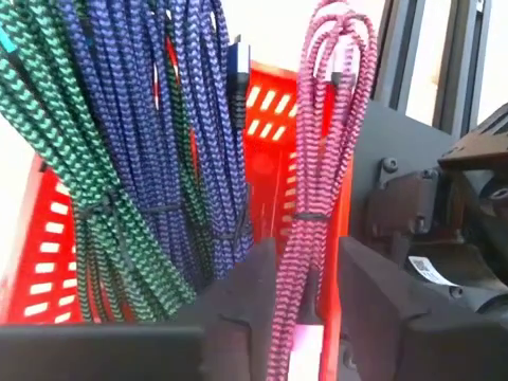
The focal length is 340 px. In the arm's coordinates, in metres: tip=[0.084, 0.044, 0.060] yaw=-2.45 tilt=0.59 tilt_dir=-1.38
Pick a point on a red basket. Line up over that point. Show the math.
Red basket: at (36, 301)
Where the gripper would land: (306, 251)
Offset right in the picture ≈ -0.084 m
Offset up in the picture ≈ -0.017 m
Picture right, in the arm's axes = (cos(yaw), sin(yaw)) = (cos(-2.45), sin(-2.45)) = (-0.770, -0.638)
Picture up, in the arm's axes = (-sin(yaw), cos(yaw)) = (0.638, -0.770)
Move = offset right * picture right + offset up * picture up = -0.084 * (-0.770, -0.638) + (-0.017) * (0.638, -0.770) = (0.054, 0.067) m
Goal = tip + move = (0.084, 0.044) + (0.054, 0.067) = (0.138, 0.111) m
Length of the move = sqrt(0.054^2 + 0.067^2) = 0.086 m
Lined up to begin with (within 0.02 m)? 0.086 >= 0.02, so no
